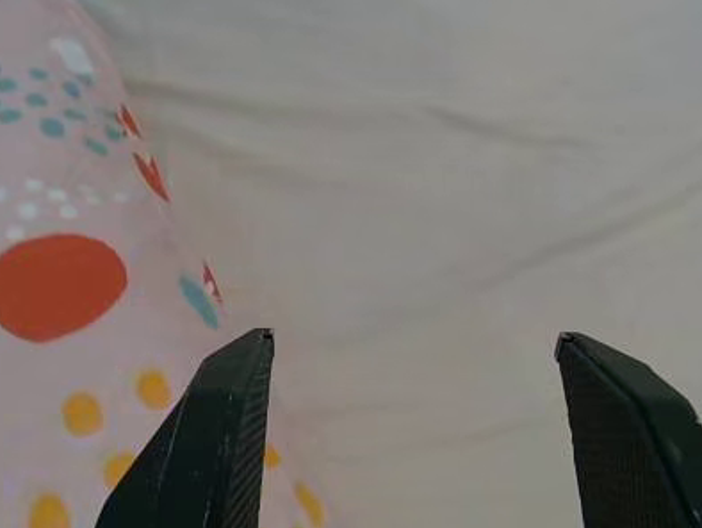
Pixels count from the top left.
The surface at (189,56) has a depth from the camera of 63.5 centimetres.
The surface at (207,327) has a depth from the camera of 31.5 centimetres.
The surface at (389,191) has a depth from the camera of 50.3 centimetres.
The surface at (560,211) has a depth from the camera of 47.5 centimetres.
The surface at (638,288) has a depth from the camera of 43.3 centimetres.
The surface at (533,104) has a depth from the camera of 54.1 centimetres.
